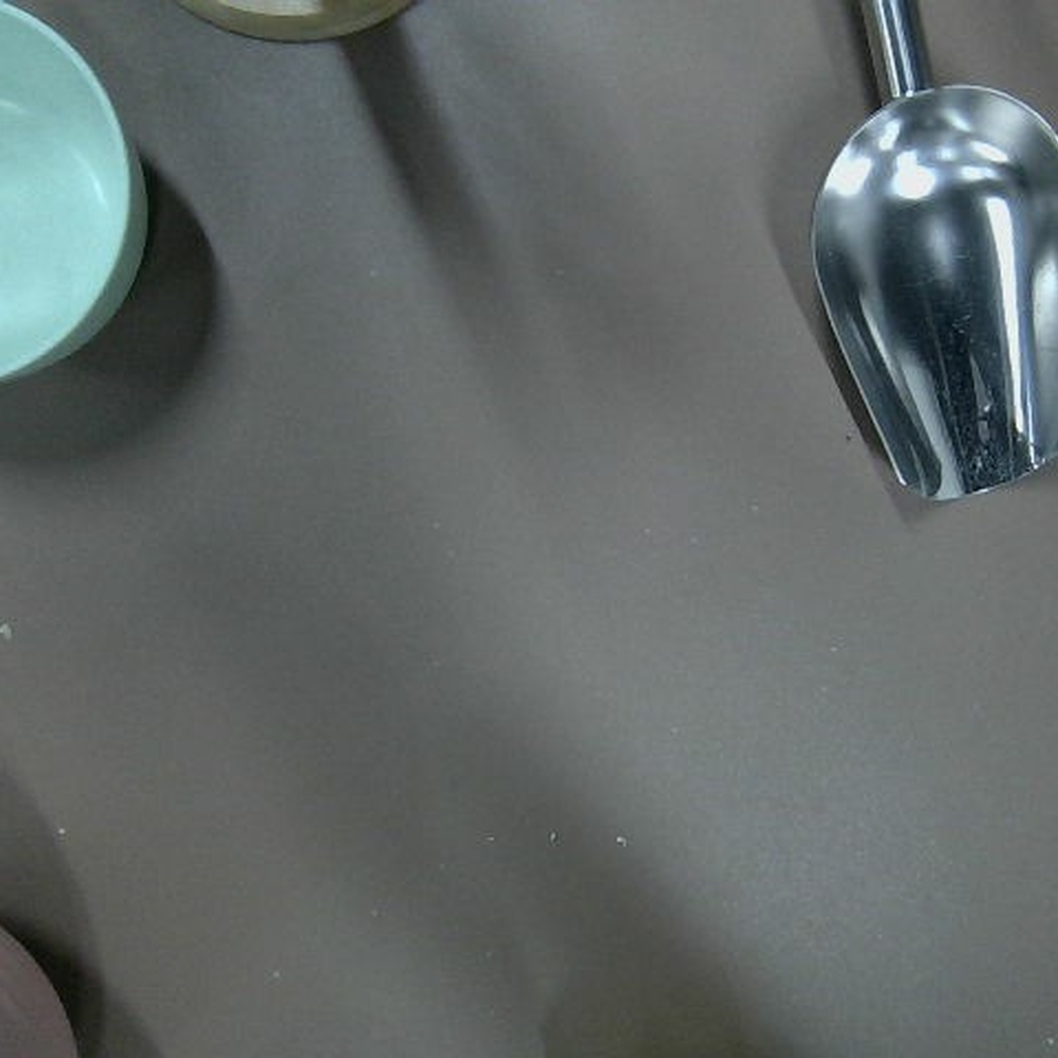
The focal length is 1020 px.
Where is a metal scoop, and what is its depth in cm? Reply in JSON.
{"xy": [948, 258], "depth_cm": 36.6}
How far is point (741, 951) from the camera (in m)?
0.405
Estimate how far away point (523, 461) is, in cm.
39.8
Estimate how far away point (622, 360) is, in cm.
39.7
